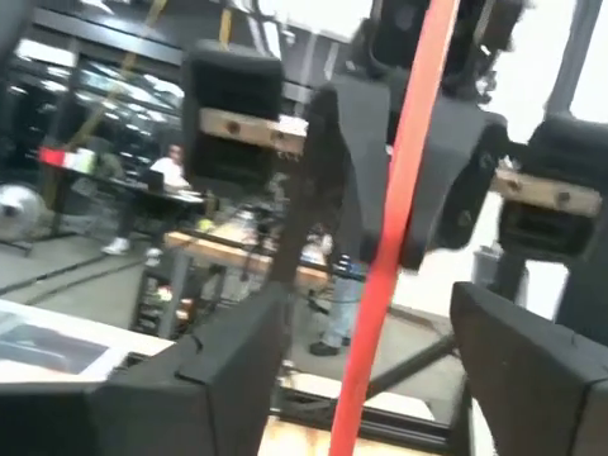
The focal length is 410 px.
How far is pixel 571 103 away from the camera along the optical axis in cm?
59.4

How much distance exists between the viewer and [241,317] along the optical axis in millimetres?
83

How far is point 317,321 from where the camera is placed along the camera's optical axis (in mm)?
3527

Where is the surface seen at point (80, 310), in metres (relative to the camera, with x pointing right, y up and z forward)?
(-1.518, -0.568, 2.893)

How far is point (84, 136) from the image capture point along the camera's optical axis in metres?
4.474

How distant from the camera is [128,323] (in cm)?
286.5

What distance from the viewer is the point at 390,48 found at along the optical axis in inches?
7.28

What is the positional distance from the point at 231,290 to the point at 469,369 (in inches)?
119.45

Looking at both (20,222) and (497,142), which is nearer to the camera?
(497,142)

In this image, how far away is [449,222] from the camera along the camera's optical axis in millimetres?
185

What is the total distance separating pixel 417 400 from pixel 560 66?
0.654m

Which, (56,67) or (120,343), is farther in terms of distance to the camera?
(56,67)

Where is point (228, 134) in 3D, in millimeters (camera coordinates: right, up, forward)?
(-34, 43, 192)

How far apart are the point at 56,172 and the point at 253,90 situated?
4.810m

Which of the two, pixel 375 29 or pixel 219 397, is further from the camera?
pixel 375 29

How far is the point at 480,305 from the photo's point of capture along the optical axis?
8.7 cm

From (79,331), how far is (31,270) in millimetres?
3549
